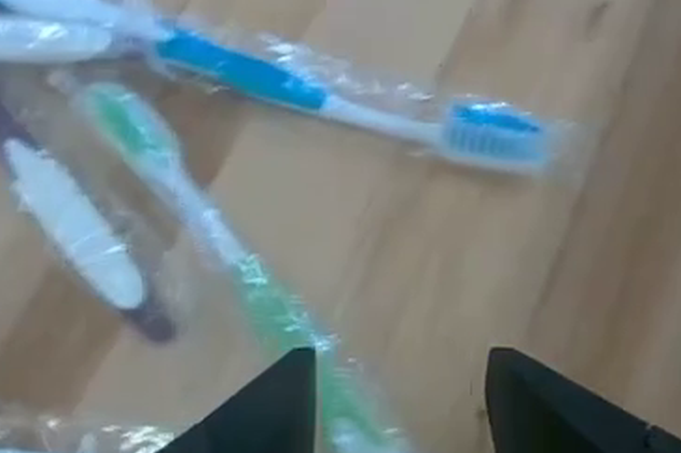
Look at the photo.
Would the fingertips undershoot the level of the green toothbrush at [232, 263] were the gripper moved 10cm forward along its axis?
No.

To land on the blue toothbrush at [299, 88], should the green toothbrush at [232, 263] move up or down on screen?
up

What direction should the gripper shift laterally to get farther from the blue toothbrush at [299, 88]?
right

If you had to move the green toothbrush at [232, 263] by hand to line it up with the gripper, which sideways direction in the image would you move it?
right

